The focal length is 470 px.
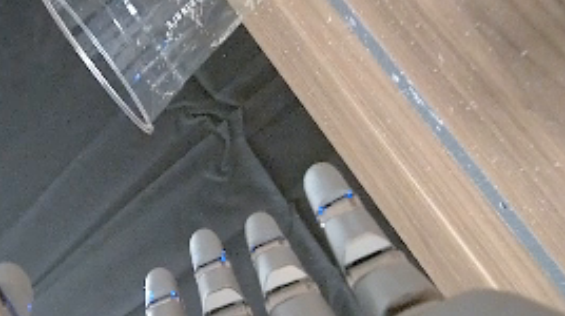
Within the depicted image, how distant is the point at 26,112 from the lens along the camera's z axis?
59.4 cm

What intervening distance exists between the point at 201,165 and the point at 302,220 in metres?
0.13

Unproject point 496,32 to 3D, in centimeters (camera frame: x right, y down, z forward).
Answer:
(6.7, -3.6, 18.9)

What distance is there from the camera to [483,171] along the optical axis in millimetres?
259

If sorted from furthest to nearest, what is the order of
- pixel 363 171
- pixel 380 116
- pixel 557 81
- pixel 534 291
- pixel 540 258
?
1. pixel 363 171
2. pixel 380 116
3. pixel 534 291
4. pixel 540 258
5. pixel 557 81

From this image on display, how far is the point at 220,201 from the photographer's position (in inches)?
21.26

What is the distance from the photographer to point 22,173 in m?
0.57

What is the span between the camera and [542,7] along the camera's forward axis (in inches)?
6.48

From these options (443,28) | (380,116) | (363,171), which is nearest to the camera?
(443,28)

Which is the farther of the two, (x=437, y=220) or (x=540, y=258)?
(x=437, y=220)

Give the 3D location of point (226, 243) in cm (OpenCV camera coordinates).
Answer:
(-6.4, 8.8, 52.8)

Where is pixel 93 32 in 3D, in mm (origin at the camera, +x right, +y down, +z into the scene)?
(-85, -53, 209)

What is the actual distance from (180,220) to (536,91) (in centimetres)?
41.1

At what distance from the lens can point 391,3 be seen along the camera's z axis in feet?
0.79

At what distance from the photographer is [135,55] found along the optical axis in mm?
221

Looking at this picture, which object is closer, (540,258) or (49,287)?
(540,258)

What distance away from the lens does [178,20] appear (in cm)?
22.9

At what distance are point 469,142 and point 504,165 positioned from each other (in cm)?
2.2

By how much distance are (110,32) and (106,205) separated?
1.245 ft

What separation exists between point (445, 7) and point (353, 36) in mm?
101

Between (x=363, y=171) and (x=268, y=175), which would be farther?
(x=268, y=175)

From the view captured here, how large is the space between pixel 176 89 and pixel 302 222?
0.30 metres

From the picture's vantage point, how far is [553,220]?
0.23 metres
